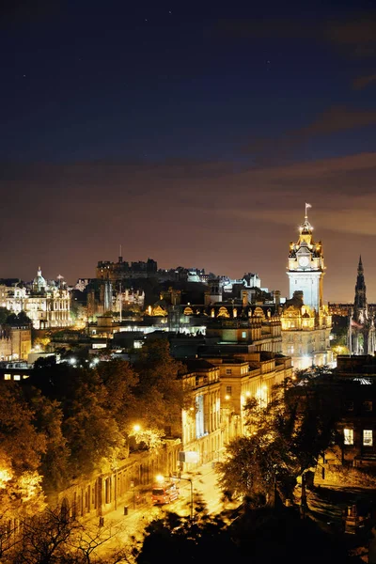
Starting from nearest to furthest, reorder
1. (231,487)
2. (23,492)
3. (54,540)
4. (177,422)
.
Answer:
(54,540), (23,492), (231,487), (177,422)

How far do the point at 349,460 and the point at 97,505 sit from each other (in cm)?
2279

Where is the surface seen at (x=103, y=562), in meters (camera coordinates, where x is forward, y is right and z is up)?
(49.69, -4.13, -13.78)

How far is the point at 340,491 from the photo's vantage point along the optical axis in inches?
2955

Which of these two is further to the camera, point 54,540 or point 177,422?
point 177,422

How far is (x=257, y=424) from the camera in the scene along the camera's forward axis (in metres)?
74.1

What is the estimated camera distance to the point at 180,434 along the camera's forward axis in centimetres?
7981

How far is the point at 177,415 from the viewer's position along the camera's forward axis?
78.8 meters

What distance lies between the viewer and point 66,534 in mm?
48531

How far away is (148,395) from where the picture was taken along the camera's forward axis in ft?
242

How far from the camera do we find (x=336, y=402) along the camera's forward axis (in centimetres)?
7944

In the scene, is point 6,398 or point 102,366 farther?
point 102,366

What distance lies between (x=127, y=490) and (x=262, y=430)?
10.3 meters

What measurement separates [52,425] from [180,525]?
954 cm

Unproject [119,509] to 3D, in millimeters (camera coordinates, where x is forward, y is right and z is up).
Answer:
(64938, -4374, -14569)

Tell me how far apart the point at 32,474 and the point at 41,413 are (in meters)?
5.43

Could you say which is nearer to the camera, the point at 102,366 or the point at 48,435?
the point at 48,435

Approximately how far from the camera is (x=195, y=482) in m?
73.1

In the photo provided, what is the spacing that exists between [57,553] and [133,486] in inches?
872

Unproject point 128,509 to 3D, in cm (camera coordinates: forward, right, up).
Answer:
(6444, -380, -1446)

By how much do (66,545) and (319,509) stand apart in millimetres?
22613

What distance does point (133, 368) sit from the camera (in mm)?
77812

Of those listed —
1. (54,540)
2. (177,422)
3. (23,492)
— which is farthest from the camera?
(177,422)
